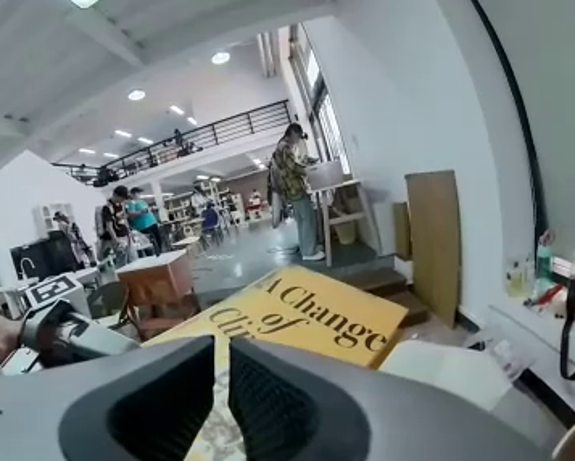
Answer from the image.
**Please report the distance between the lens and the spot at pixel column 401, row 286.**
Maybe 1990 mm.

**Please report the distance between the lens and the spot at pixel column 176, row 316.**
Maybe 2212 mm.

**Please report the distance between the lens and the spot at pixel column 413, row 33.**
Maybe 1179 mm.

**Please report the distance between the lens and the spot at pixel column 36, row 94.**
Maybe 1544 mm.

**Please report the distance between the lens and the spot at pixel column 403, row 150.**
Maybe 1863 mm.

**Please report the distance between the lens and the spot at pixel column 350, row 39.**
Maybe 1990 mm.

